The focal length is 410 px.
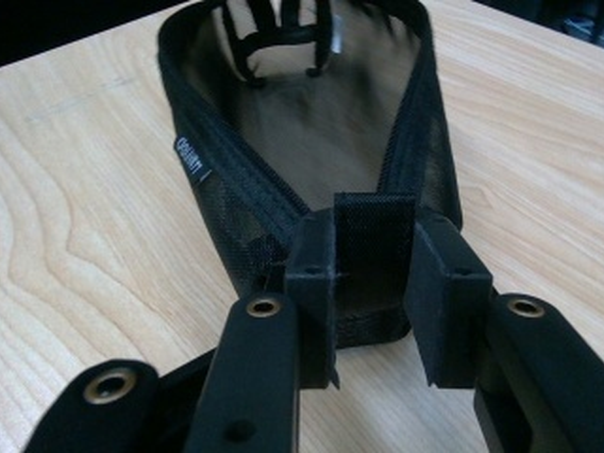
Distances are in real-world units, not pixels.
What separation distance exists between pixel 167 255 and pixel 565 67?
28.5 cm

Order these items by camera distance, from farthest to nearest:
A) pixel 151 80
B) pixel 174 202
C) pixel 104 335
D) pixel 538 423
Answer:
pixel 151 80 > pixel 174 202 > pixel 104 335 > pixel 538 423

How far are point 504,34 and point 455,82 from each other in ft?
0.267

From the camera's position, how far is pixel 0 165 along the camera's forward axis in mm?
241

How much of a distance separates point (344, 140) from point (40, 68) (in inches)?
9.18

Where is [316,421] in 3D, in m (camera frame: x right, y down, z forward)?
(0.005, 0.068, 0.142)

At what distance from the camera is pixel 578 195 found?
0.650ft

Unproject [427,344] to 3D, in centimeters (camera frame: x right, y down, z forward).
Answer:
(2.6, 2.4, 8.3)

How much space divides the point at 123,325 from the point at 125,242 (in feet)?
0.145

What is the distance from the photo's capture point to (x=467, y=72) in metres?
0.274

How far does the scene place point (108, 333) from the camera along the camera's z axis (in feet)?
0.557

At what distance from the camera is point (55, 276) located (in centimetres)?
18.9

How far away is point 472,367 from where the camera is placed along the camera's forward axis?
0.078 meters

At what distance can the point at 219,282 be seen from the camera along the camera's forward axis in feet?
0.594

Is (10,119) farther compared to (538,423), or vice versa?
(10,119)

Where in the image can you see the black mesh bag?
[308, 142]

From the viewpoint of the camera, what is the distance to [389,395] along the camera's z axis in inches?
5.73

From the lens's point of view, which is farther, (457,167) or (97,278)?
(457,167)
